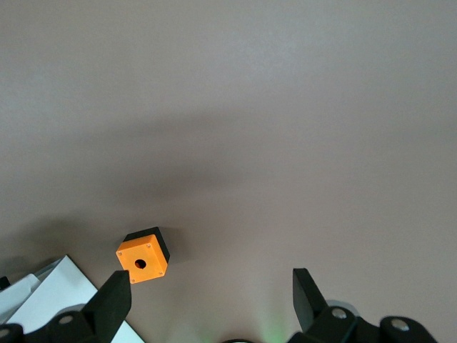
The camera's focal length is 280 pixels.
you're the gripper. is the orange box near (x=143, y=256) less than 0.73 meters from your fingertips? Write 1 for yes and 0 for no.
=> 1
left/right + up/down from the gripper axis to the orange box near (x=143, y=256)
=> left 0.151 meters and down 0.141 meters
